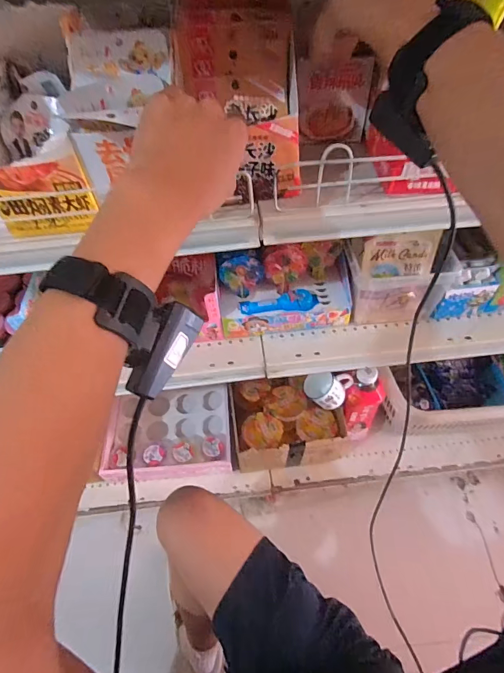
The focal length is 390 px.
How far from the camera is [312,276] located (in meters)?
0.677

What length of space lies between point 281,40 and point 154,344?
14.25 inches

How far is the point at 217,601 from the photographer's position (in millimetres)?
595

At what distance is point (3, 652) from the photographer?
16.1 cm

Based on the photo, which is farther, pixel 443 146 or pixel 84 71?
pixel 84 71

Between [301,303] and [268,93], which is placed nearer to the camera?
[268,93]

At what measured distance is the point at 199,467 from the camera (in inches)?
37.01

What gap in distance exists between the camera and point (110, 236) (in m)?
0.241

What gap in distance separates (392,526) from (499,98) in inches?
40.07

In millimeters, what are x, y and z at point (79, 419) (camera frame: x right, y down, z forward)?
(-93, 45, 213)

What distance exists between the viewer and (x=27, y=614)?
0.572ft

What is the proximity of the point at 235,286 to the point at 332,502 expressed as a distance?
2.296 feet

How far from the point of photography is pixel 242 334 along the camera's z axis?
64.0cm

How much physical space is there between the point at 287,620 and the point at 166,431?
22.04 inches

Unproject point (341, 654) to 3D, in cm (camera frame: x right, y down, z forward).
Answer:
(12.3, 43.7, 54.0)

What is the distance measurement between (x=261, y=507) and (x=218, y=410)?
0.297 metres

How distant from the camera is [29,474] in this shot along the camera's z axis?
188 millimetres

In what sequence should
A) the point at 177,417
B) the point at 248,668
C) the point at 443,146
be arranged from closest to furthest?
the point at 443,146 → the point at 248,668 → the point at 177,417

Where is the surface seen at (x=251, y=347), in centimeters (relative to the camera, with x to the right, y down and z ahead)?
(0.0, 1.8, 65.3)

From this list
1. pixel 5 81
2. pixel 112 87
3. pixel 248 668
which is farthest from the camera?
pixel 248 668

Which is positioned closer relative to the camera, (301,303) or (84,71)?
(84,71)

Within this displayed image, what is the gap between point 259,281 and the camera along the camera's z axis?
62.3 cm

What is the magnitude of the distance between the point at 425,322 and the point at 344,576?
2.242 ft
